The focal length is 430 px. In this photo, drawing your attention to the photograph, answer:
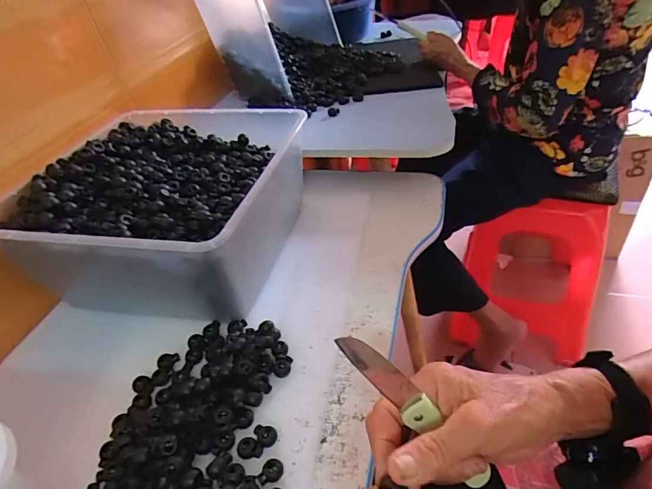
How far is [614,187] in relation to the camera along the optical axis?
868 mm

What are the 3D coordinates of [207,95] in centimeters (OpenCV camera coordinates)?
(-26.3, -33.4, 98.2)

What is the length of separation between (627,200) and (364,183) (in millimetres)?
931

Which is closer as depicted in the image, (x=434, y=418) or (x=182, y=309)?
(x=434, y=418)

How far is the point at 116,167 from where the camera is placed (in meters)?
0.558

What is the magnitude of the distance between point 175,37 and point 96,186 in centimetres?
49.7

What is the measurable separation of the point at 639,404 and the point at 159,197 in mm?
494

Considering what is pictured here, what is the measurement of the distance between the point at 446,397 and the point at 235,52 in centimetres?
81.4

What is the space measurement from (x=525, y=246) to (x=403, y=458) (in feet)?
4.352

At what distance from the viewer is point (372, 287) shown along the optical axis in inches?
20.86

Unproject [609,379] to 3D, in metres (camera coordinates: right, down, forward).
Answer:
(0.206, 0.098, 0.294)

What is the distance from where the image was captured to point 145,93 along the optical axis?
1.003m

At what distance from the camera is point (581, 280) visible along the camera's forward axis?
0.978 m

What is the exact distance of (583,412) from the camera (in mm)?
273

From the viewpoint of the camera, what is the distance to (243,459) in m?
0.376

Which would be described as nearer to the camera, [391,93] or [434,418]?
[434,418]

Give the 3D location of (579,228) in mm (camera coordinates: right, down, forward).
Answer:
(564, -36, 904)

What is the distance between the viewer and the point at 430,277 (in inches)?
39.94

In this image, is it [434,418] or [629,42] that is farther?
[629,42]

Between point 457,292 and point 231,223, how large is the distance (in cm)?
74.8

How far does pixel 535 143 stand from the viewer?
81.1 cm

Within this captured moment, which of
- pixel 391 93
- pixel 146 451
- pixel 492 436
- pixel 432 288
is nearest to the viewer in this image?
pixel 492 436

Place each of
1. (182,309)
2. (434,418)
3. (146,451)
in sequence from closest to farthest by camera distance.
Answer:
(434,418), (146,451), (182,309)
